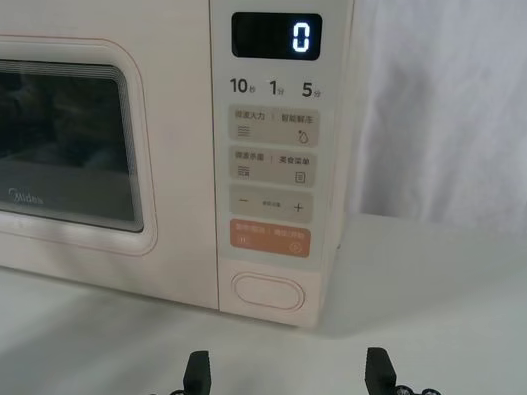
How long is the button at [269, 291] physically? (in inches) 2.2 in
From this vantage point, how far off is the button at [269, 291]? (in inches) 11.9 in
